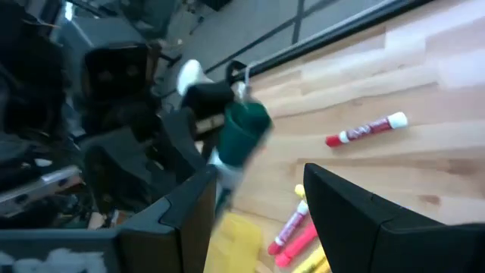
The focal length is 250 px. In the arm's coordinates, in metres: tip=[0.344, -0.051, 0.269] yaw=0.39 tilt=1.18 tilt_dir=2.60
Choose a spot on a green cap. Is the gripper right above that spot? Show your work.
Green cap: at (244, 131)
Spot straight below the gripper: (264, 177)
Gap right in the image ≈ 0.013 m (measured parallel to the ground, though from here the point appears left of the landing spot)
Gap up in the image ≈ 0.011 m
Image right, in the arm's axes = (cos(yaw), sin(yaw)) = (cos(0.39), sin(0.39)) = (0.925, 0.380)
Image up, in the arm's axes = (-sin(yaw), cos(yaw)) = (-0.380, 0.925)
Move = gap right * image right + gap up * image up = 0.013 * (0.925, 0.380) + 0.011 * (-0.380, 0.925) = (0.008, 0.015) m
Target = tip + move = (0.344, -0.051) + (0.008, 0.015) = (0.352, -0.036) m
Distance to move = sqrt(0.008^2 + 0.015^2) = 0.017 m
Lined up (within 0.02 m)? 0.017 < 0.02, so yes
